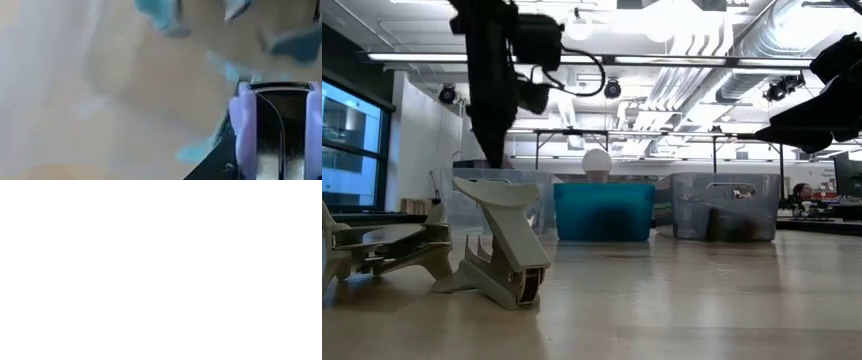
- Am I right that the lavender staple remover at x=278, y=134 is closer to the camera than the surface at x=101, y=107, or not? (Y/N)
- Y
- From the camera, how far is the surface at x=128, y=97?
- 8.5 in
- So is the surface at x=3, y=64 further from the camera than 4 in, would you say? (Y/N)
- Y
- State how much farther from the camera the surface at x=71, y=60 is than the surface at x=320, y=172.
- 5.4 in
